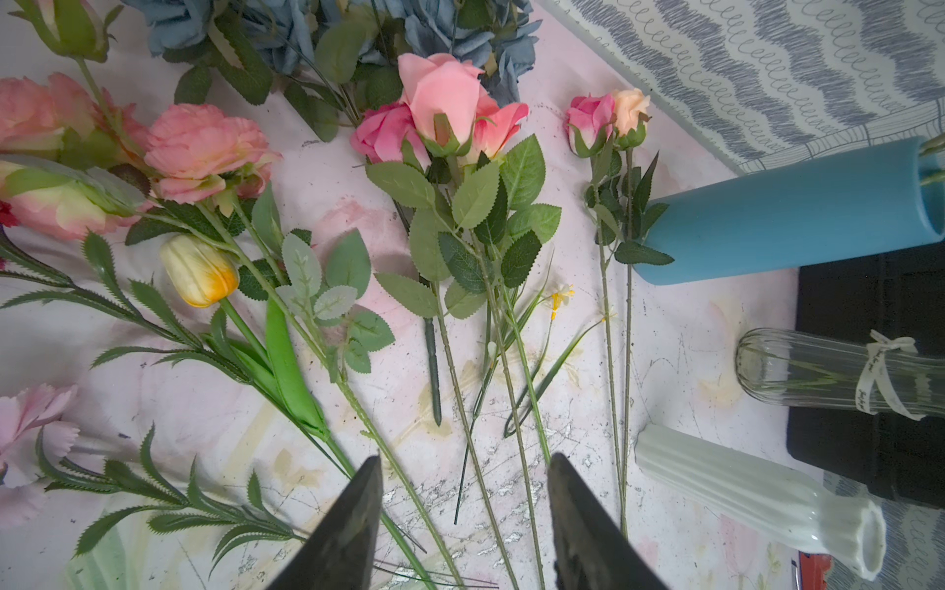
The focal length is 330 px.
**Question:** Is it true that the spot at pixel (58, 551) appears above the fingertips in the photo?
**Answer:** No

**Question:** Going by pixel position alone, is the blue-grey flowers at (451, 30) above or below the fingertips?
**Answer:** Above

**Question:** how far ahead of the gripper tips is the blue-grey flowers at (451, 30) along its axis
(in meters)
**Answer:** About 0.252 meters

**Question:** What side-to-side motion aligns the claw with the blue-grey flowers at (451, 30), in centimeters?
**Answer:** 1.1 centimeters left

